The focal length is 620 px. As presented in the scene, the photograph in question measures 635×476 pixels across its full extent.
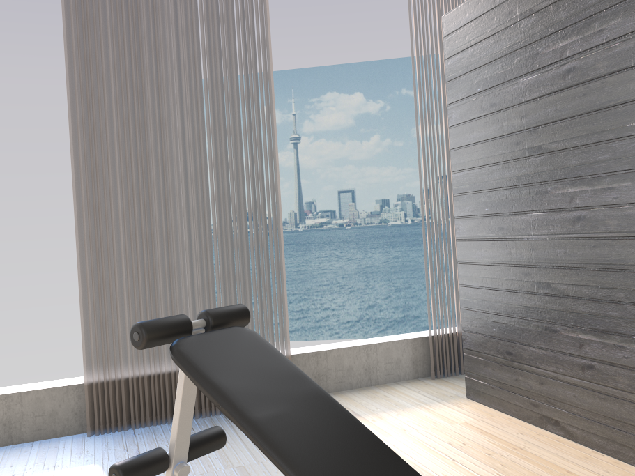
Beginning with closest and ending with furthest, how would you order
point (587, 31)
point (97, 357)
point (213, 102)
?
point (587, 31), point (97, 357), point (213, 102)

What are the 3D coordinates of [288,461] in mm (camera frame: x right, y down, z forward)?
(-73, 555, 1550)

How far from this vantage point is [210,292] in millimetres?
3438

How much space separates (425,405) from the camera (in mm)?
3375

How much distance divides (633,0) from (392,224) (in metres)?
30.4

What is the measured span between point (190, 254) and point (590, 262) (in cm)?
203

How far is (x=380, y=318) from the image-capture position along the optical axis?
32748 mm

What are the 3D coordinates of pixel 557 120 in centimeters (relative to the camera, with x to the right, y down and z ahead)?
(104, -51, 264)

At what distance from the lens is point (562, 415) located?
274cm

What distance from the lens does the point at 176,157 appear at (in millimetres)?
3379

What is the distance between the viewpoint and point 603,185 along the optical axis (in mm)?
2426

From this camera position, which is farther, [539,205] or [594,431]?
[539,205]

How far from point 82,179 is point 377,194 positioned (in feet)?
97.8

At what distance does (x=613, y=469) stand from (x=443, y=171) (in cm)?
208

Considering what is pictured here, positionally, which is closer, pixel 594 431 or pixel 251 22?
pixel 594 431

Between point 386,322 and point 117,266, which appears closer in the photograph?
point 117,266

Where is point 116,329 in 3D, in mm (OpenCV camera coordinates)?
(-1060, 486, 3292)

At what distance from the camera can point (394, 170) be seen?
3246cm

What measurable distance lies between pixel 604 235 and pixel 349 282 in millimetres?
30654

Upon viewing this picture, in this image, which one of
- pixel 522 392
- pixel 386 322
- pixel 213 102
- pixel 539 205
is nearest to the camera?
pixel 539 205

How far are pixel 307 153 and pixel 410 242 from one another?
7303mm

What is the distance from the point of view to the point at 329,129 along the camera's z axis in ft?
108

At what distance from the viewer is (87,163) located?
323cm
